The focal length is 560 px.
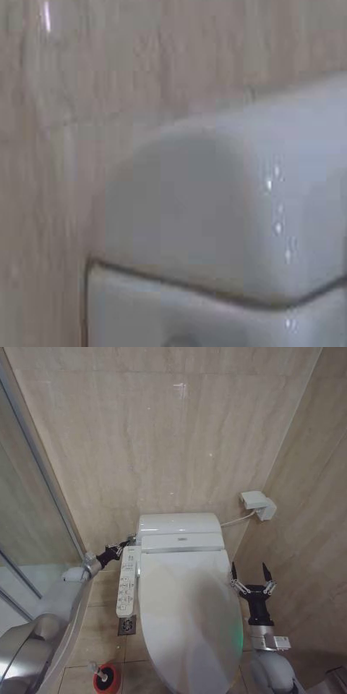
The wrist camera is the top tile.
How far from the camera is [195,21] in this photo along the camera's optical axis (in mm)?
455

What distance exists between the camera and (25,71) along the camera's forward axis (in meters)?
0.356

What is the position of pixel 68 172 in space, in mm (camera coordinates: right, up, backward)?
(-71, 0, -378)

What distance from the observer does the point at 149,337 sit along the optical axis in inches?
12.46

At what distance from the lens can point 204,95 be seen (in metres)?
0.467

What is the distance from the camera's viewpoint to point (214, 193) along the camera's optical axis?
0.276 meters

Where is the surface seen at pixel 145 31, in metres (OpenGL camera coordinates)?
(-0.021, 0.075, -0.419)

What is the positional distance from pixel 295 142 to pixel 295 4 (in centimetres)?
30.3

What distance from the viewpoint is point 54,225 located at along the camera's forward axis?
0.374 meters

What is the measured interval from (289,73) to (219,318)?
0.318m

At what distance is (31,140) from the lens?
1.178 ft

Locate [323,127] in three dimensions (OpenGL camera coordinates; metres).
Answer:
(0.076, 0.017, -0.291)

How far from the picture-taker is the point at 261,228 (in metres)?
0.260

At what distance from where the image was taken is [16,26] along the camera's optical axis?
1.152 feet

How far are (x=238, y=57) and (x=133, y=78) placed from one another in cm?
12.1

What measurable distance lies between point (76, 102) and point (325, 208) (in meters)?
0.184

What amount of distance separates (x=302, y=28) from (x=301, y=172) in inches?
12.61
